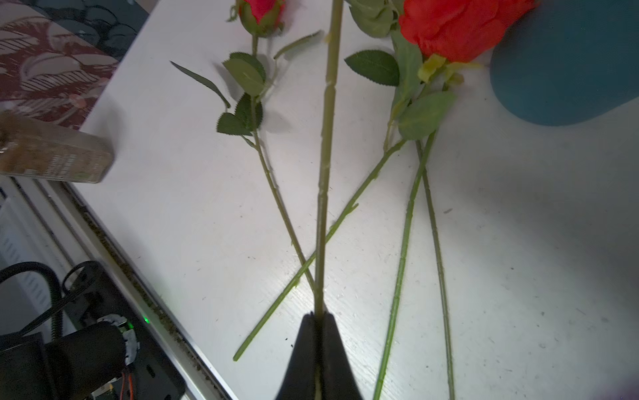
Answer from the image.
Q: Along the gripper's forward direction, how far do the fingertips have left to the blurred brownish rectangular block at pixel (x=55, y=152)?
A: 182 mm
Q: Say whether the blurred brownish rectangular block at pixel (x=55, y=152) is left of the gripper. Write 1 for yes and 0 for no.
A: 1
